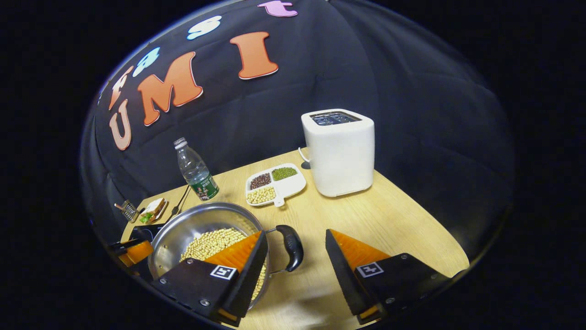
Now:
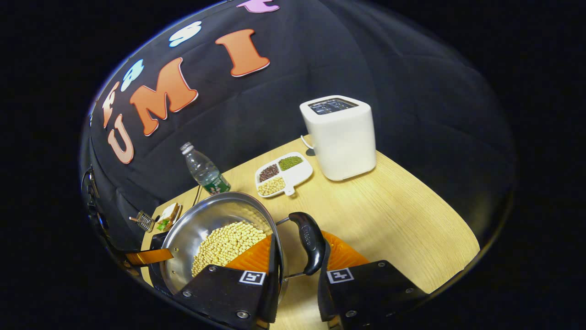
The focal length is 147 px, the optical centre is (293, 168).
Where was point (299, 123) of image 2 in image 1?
[298, 134]
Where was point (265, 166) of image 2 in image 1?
[258, 174]
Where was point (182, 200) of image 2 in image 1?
[169, 196]
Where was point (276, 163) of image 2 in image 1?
[269, 172]
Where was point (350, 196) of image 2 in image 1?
[342, 214]
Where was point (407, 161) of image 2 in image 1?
[402, 182]
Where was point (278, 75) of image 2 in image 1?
[284, 83]
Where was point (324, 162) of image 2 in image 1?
[319, 177]
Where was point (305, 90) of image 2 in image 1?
[309, 100]
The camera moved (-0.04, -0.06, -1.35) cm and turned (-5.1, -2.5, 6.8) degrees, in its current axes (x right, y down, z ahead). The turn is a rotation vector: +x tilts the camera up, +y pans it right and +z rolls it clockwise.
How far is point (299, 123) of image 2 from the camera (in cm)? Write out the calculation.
Same point in image 1: (298, 134)
Lens distortion: too large to triangulate
Depth ≈ 61.8 cm
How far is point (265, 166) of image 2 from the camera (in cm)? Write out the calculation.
Same point in image 1: (258, 174)
Lens distortion: small
Corrected for the turn = (258, 174) rotated by (5.1, 2.5, -6.8) degrees = (265, 165)
Parallax in y = 165 - 166 = -1 px, too small to triangulate
Depth ≈ 45.2 cm
